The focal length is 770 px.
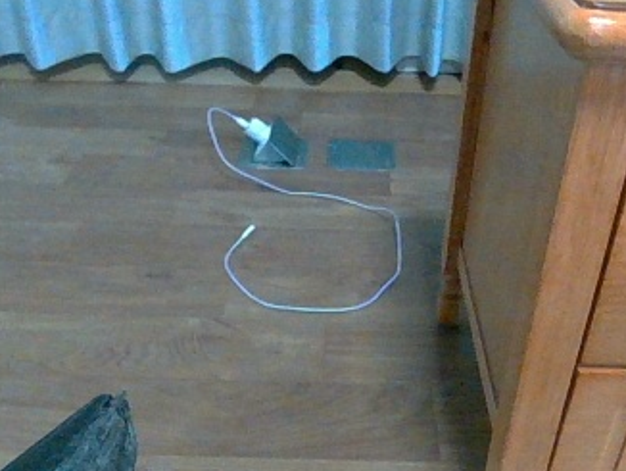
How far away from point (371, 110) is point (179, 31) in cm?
45.1

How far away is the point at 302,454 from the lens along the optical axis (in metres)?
0.803

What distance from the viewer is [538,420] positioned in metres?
0.541

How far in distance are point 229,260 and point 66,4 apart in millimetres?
843

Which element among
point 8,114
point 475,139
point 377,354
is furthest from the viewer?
point 8,114

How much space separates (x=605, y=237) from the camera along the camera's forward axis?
0.452 metres

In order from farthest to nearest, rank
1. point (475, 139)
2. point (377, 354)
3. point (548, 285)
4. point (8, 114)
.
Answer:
point (8, 114) → point (377, 354) → point (475, 139) → point (548, 285)

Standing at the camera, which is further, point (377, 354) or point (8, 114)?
point (8, 114)

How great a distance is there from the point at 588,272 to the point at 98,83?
56.60 inches

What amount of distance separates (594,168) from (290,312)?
62.8cm

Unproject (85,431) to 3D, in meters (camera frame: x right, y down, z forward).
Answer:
(-0.026, 0.022, 0.087)

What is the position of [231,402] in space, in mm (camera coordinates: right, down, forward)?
(-92, 191, 875)

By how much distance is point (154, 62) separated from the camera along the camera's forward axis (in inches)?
69.11

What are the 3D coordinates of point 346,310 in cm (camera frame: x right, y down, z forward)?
(4.6, 10.0, 101.2)

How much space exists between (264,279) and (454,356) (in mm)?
293

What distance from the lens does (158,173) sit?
1.346 m

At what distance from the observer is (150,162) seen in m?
1.382

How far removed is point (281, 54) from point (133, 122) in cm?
37.7

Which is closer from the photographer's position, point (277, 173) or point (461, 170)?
point (461, 170)

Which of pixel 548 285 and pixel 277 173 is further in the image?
pixel 277 173

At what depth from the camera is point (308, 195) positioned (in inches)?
50.31

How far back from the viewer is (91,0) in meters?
1.644

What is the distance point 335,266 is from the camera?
1.099 metres
